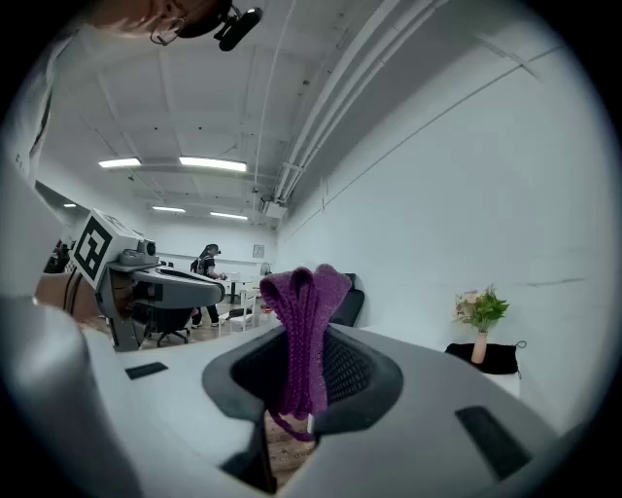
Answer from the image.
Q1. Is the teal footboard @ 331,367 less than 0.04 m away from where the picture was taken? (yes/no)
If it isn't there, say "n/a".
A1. n/a

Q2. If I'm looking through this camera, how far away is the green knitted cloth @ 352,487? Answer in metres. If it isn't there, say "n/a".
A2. n/a

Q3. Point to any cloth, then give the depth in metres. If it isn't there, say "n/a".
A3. 303,331, 0.09 m

